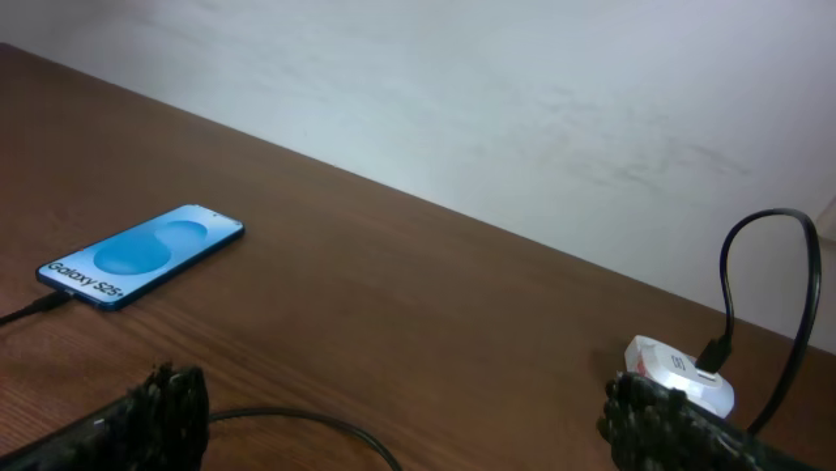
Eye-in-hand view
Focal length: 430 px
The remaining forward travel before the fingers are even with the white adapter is nineteen centimetres.
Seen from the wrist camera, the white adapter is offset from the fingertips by nineteen centimetres to the right.
